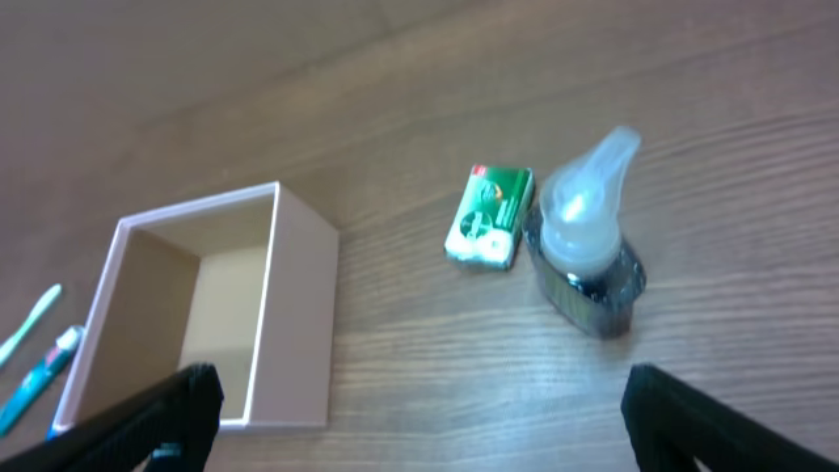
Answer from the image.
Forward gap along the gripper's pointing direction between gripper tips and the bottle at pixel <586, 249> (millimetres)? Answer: 124 millimetres
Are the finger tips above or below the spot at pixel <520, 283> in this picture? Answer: below
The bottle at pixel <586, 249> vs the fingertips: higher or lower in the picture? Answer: higher
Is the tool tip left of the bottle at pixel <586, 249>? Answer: yes
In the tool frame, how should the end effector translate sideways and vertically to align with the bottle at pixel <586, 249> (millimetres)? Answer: right 87 millimetres, down 27 millimetres
